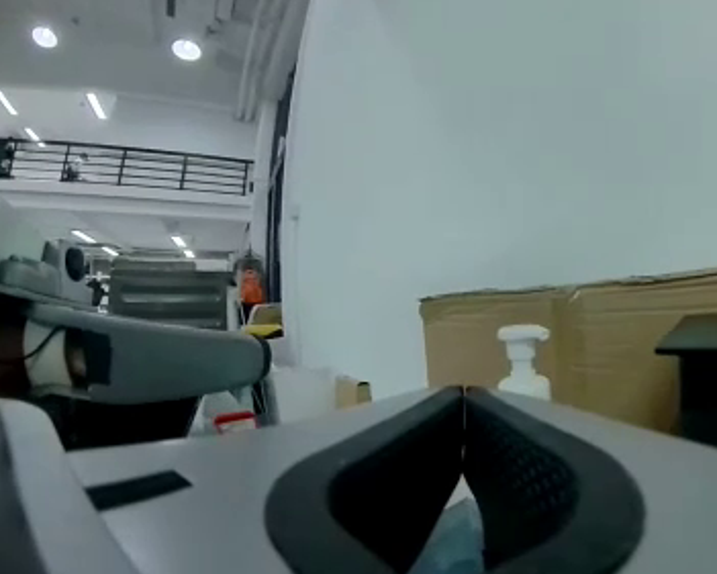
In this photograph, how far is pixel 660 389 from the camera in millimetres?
183

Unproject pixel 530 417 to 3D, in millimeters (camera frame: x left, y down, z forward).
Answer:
(-48, 41, 80)

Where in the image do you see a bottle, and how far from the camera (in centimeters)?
(526, 360), 23.4 centimeters

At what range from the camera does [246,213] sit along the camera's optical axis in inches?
250.41

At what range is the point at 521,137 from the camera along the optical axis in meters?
0.35

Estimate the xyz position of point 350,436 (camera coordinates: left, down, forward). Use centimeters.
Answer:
(0.4, 3.8, 7.9)

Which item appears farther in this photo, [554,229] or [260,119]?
[260,119]

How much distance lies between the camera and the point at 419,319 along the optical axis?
613mm

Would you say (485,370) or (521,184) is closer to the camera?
(521,184)

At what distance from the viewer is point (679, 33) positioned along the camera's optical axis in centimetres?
13.3

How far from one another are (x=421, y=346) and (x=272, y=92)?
644.3cm

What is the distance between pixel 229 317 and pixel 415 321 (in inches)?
36.57

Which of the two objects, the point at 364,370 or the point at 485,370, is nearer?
the point at 485,370

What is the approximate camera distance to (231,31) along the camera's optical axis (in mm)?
4371

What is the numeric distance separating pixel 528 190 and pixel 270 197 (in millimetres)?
5568

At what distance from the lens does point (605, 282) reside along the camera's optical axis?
0.770ft

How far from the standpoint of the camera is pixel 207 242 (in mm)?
6206

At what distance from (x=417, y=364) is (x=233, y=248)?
6.34 meters
